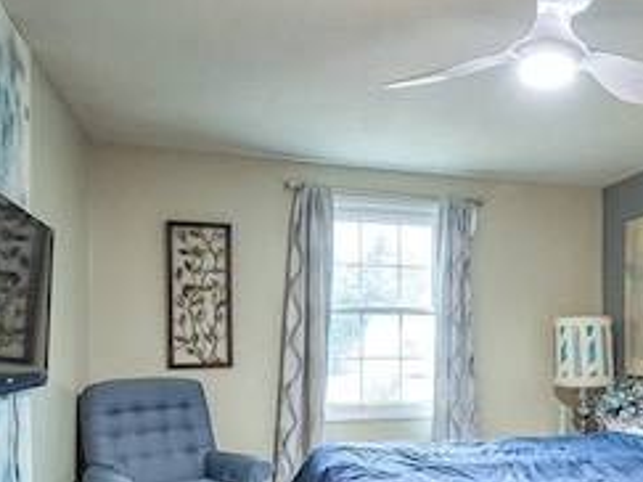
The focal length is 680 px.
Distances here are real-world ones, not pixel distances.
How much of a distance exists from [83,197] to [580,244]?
3.44m

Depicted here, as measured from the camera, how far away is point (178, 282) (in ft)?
14.9

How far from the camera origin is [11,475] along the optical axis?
2.81 m

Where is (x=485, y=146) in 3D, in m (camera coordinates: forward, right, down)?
(4.22, 1.05, -0.57)

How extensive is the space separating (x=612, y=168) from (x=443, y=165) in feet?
3.94

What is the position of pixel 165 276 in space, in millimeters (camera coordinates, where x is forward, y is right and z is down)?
(4536, -924, 260)

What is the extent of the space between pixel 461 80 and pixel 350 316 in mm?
2048

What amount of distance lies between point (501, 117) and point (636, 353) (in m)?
2.02

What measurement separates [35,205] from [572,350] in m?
3.39

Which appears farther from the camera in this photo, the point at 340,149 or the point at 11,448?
the point at 340,149

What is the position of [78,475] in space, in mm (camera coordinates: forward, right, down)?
(3922, -1294, 1317)

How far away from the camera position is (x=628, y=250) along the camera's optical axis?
464 centimetres

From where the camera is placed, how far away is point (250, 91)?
3.56 metres

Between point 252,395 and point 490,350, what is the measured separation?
1726mm

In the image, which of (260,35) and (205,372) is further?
(205,372)

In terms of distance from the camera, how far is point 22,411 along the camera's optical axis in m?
2.97

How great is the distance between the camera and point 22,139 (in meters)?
3.13

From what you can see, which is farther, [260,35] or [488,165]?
[488,165]

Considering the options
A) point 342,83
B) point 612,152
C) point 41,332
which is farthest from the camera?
point 612,152

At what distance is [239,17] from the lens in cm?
282

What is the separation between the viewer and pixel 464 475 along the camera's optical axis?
241 cm

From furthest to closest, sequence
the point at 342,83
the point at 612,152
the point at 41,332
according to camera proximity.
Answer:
the point at 612,152, the point at 342,83, the point at 41,332

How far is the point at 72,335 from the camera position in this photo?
13.0 ft
